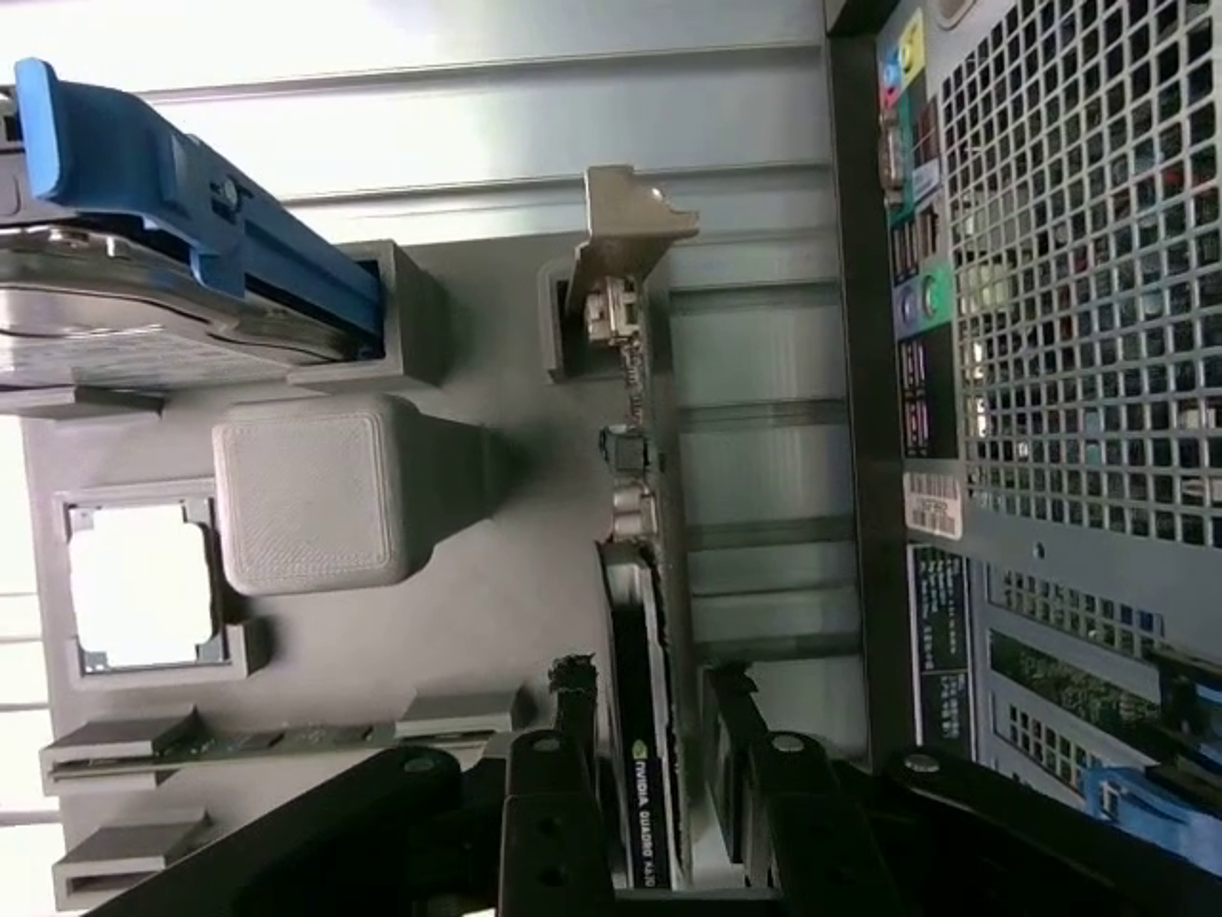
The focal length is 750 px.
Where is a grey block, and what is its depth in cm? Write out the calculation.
Position in the image: (316, 497)
Edges: (359, 396), (376, 584)
Apparent size = √((376 - 359)² + (584 - 396)²) = 189 px
Actual size ≈ 2.8 cm
Distance = focal length · actual size / apparent size = 750 · 2.8 / 189 = 11.1 cm
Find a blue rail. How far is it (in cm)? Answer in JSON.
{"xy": [212, 191], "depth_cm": 12.0}
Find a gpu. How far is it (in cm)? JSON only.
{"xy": [640, 612], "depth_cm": 17.5}
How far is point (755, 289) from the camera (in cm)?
25.2
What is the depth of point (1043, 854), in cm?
8.1
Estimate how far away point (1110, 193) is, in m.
0.133
